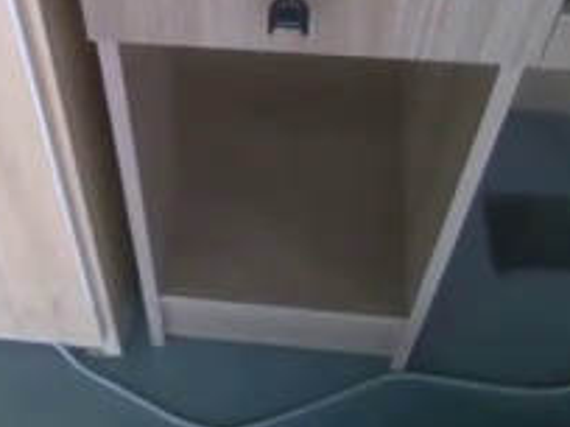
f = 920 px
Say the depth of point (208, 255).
about 1.020 m
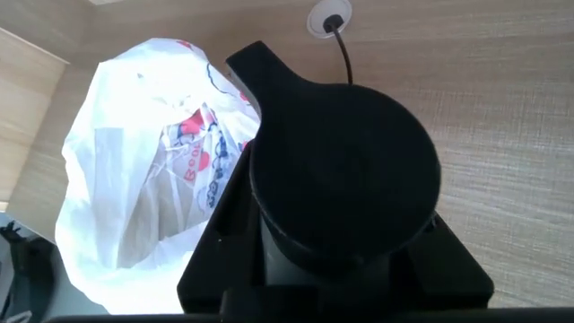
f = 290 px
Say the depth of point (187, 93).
about 0.350 m
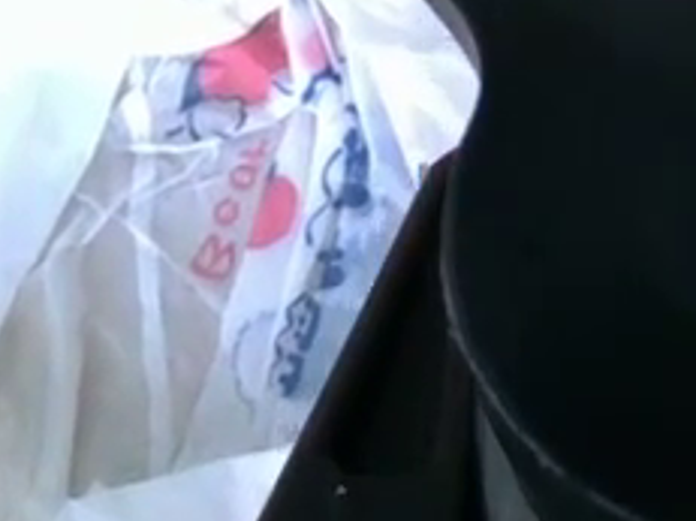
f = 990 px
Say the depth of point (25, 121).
about 0.366 m
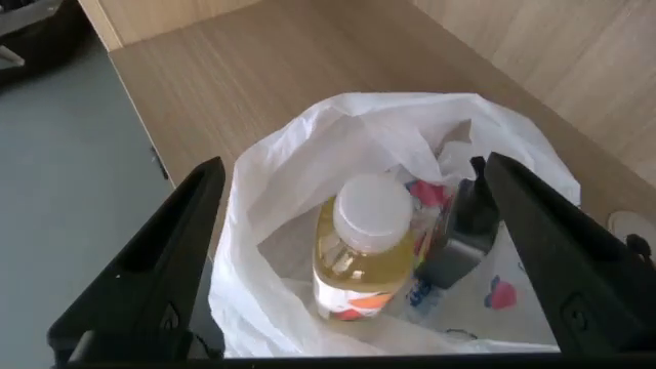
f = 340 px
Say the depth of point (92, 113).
about 1.300 m
